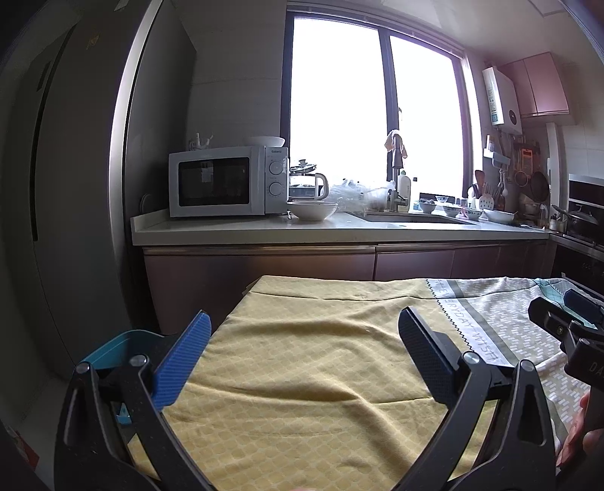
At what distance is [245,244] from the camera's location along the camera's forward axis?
62.3cm

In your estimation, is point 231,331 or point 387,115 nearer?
point 231,331

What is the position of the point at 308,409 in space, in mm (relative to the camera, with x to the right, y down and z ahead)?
(4, 156, 180)

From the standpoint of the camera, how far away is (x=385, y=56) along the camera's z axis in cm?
112.4

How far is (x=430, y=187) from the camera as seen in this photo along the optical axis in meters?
1.42

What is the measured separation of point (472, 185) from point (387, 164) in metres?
0.71

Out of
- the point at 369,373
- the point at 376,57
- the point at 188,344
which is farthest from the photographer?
the point at 376,57

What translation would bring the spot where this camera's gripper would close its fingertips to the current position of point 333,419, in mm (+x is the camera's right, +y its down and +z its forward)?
(26, 125, 38)

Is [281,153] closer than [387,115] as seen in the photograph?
Yes

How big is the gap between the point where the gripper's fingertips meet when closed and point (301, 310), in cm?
25.0

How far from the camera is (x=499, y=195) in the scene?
1.25 metres

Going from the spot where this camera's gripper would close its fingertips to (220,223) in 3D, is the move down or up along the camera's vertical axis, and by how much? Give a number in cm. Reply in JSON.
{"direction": "up", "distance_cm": 10.2}

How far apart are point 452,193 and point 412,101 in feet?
2.40

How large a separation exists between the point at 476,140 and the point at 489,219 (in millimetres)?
678

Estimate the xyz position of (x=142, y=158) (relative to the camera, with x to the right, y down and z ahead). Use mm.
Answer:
(-547, -290, 605)

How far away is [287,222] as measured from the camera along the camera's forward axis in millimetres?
731

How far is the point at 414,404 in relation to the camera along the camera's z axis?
174mm

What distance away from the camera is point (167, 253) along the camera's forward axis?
1.954 feet

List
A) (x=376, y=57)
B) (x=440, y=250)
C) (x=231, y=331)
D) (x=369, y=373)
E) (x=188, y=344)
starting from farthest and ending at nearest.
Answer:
(x=376, y=57)
(x=440, y=250)
(x=231, y=331)
(x=369, y=373)
(x=188, y=344)

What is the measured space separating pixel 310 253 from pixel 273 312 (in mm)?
309

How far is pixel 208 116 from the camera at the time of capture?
99.4cm

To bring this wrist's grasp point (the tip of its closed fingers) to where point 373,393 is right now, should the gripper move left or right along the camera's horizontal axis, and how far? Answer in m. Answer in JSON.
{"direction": "right", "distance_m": 0.072}

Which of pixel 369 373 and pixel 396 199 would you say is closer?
pixel 369 373

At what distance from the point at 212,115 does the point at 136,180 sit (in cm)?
62.1

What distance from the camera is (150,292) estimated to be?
2.024ft

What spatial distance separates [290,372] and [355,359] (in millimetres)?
82

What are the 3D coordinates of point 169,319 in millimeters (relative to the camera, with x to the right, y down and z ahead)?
(-447, 246, 646)
